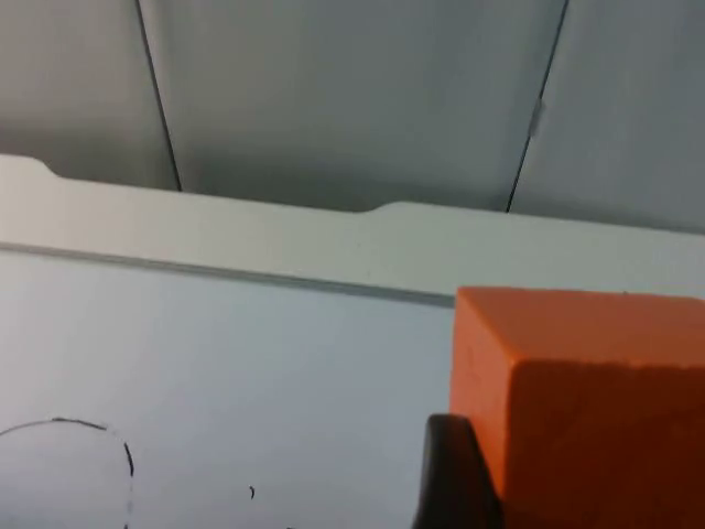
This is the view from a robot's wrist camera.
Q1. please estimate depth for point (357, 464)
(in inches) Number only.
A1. 21

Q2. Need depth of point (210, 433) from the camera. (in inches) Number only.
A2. 21

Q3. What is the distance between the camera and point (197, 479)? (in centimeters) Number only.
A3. 51

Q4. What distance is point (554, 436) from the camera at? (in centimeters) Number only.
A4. 9

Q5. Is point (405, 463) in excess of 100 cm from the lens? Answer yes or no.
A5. no

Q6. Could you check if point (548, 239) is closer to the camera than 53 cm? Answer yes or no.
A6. no

